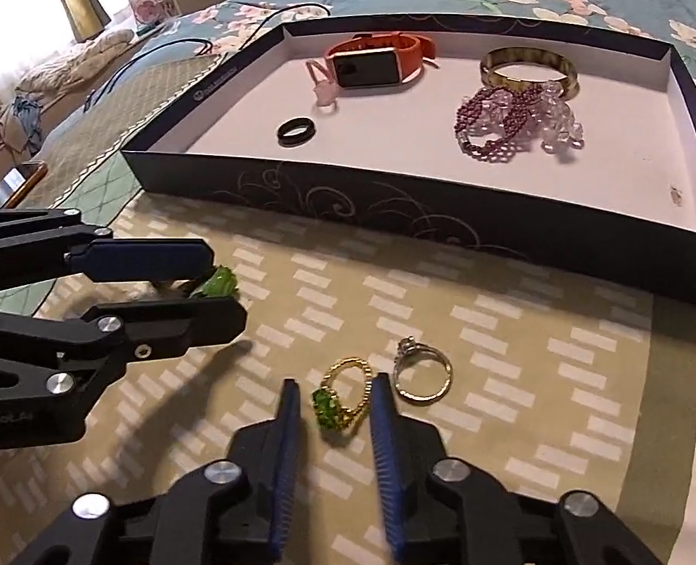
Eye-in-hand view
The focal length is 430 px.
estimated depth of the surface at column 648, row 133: 18.2 cm
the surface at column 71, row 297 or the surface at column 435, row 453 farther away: the surface at column 71, row 297
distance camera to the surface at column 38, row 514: 12.1 cm
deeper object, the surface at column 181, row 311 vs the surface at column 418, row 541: the surface at column 181, row 311
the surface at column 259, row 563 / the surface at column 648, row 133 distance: 25.1 cm
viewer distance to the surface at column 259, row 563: 6.4 cm
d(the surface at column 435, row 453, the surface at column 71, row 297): 19.9 cm
